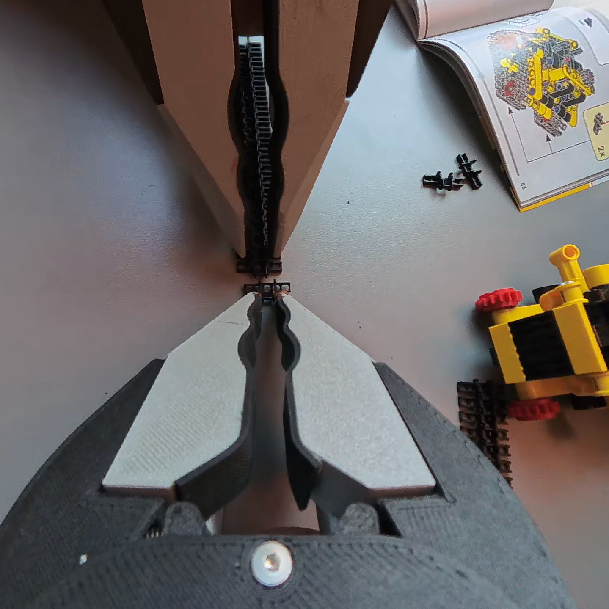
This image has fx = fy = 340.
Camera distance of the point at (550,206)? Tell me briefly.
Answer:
Roughly 0.204 meters from the viewpoint.
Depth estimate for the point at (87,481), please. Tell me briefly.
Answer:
About 0.058 meters from the camera.
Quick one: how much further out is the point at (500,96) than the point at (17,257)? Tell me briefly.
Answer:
By about 0.064 meters.
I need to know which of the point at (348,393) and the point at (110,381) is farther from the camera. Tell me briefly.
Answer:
The point at (110,381).
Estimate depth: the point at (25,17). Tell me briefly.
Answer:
Estimated at 0.176 meters.
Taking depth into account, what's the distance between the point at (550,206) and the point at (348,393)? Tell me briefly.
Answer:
approx 0.184 meters
